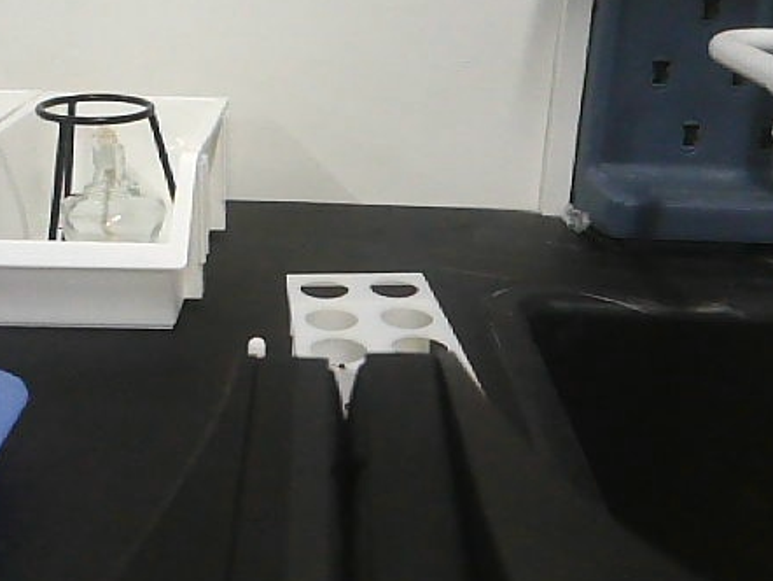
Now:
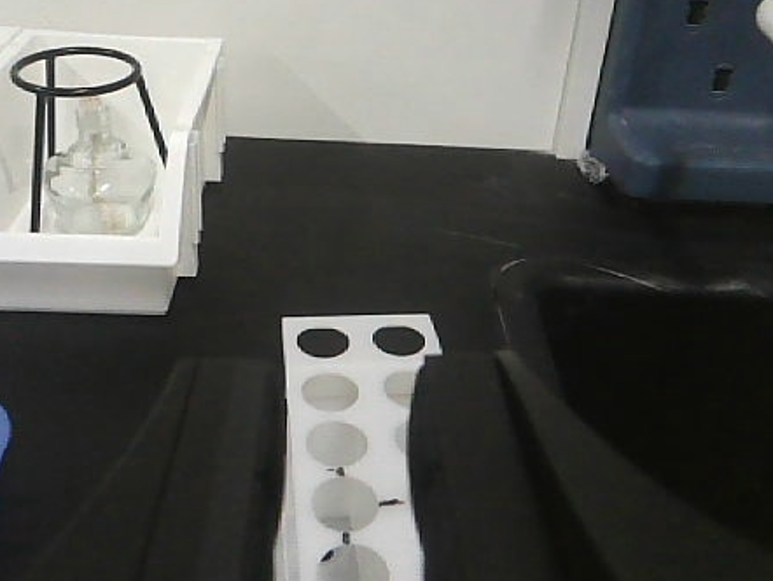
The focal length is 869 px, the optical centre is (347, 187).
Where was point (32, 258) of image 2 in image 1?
[50, 263]
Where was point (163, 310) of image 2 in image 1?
[171, 324]
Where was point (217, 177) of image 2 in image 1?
[221, 226]
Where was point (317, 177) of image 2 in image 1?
[316, 229]
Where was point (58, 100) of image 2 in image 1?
[78, 129]
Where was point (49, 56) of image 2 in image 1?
[71, 101]
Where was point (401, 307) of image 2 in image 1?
hidden
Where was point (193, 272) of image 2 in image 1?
[198, 294]
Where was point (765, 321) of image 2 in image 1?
[747, 342]
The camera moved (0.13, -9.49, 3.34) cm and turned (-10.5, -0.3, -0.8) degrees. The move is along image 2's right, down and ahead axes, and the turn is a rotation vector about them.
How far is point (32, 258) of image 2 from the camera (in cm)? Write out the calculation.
In image 1: (50, 263)
Lens distortion: small
Corrected for the turn = (50, 263) rotated by (10.5, 0.3, 0.8) degrees = (55, 99)
Parallax in y = 99 − 258 = -159 px
Pixels from centre = 99 − 187 = -88 px
Depth = (focal length × move down − pixels from centre × move ahead) ÷ parallax = (869 × (-9.49) − (-88) × 3.34) ÷ (-159) = (-8246.81 − (-293.92)) ÷ (-159) = -7952.89 ÷ (-159) = 50.0 cm
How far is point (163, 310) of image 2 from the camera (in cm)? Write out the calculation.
In image 1: (171, 324)
Lens distortion: small
Corrected for the turn = (171, 324) rotated by (10.5, 0.3, 0.8) degrees = (177, 161)
Parallax in y = 161 − 310 = -149 px
Pixels from centre = 161 − 187 = -26 px
Depth = (focal length × move down − pixels from centre × move ahead) ÷ parallax = (869 × (-9.49) − (-26) × 3.34) ÷ (-149) = (-8246.81 − (-86.84)) ÷ (-149) = -8159.97 ÷ (-149) = 54.8 cm
